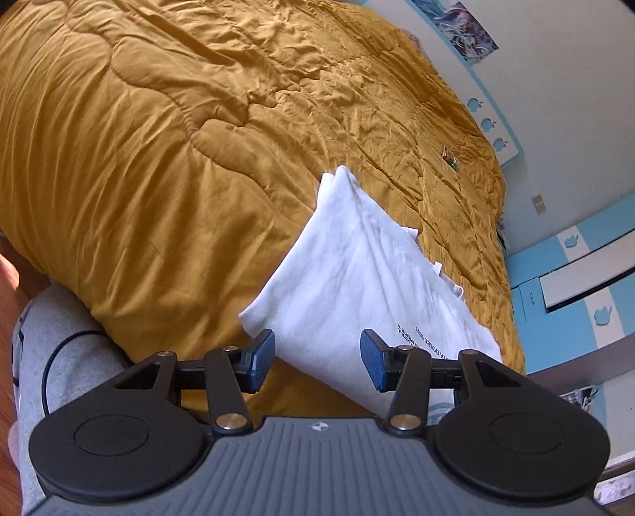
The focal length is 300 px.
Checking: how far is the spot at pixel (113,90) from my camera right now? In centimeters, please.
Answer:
16.3
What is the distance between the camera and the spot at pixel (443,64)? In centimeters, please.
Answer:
155.8
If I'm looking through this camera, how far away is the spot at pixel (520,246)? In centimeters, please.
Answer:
222.4
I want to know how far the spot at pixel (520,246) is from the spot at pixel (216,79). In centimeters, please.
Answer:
272.2
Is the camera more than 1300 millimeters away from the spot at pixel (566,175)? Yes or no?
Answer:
yes
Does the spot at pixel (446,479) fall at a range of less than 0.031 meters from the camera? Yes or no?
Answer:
no
